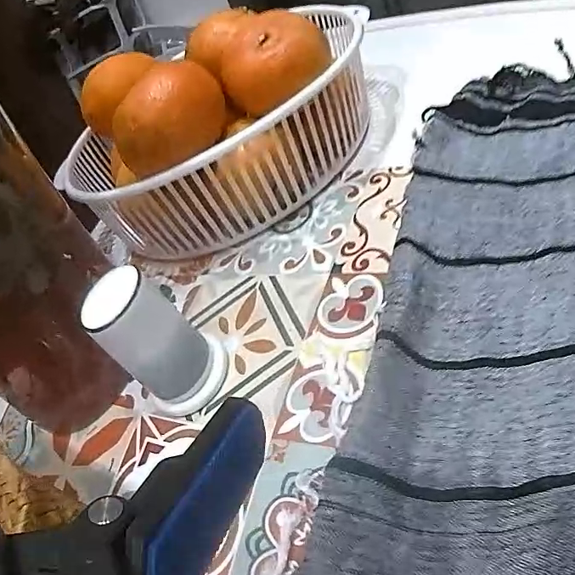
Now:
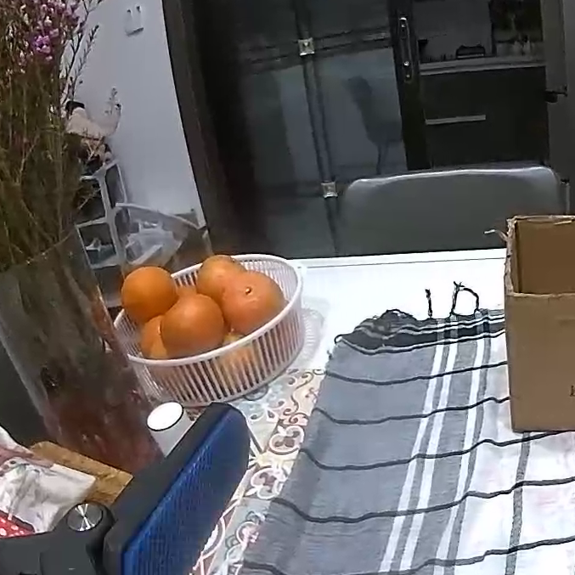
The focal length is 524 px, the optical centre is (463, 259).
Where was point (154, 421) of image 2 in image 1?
[91, 314]
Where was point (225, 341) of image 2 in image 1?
[228, 133]
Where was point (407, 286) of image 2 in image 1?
[523, 40]
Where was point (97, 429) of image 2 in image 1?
[15, 335]
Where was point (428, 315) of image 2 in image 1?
[570, 74]
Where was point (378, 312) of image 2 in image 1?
[488, 73]
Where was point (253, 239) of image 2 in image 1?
hidden
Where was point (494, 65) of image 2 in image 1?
out of view
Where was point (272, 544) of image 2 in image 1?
[338, 568]
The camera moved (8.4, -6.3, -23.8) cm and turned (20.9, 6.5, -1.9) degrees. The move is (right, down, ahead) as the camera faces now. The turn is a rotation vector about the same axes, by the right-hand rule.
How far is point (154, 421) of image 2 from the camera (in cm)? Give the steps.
In image 1: (91, 314)
Lens distortion: too large to triangulate
Depth ≈ 39.3 cm
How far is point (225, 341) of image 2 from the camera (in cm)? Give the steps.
In image 1: (228, 133)
Lens distortion: too large to triangulate
Depth ≈ 51.1 cm
